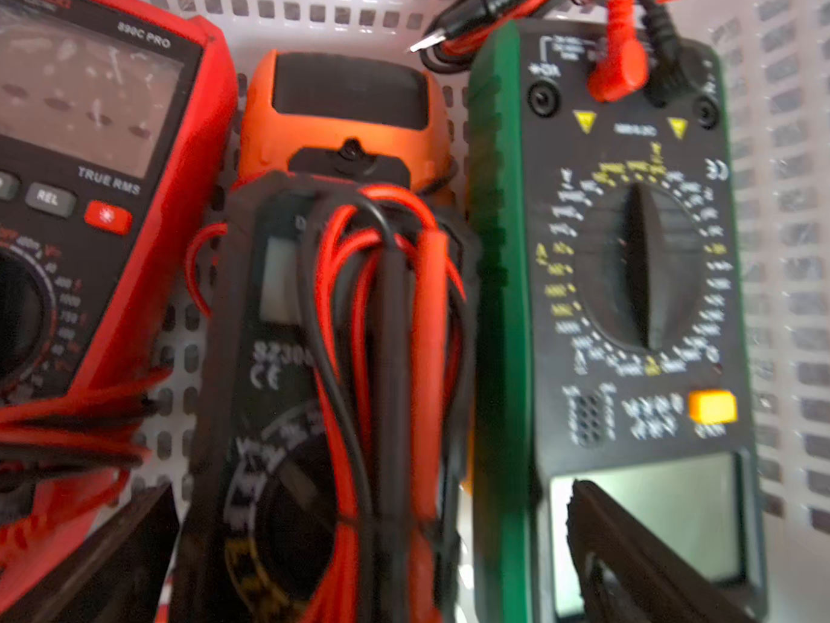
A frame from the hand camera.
The gap from the gripper tips to the green multimeter located at x=626, y=290 is around 8.7 cm.
The fingertips would draw level with the red multimeter located at x=6, y=195 after a forward move of 4.9 cm.
In the plane perpendicular to the gripper's axis, the tool must move to align with the red multimeter located at x=6, y=195 by 10.1 cm to the left and 5.5 cm up.
